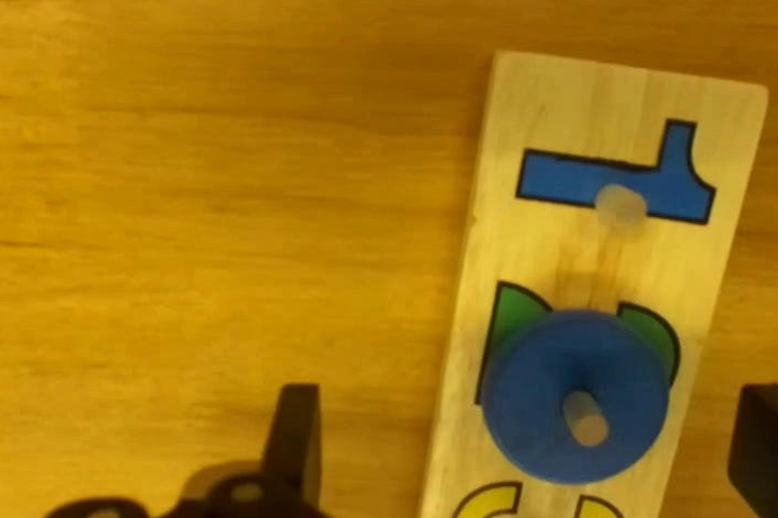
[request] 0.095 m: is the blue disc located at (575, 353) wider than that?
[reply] No
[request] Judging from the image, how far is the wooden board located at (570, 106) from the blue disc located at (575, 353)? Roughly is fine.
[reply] Roughly 0.05 m
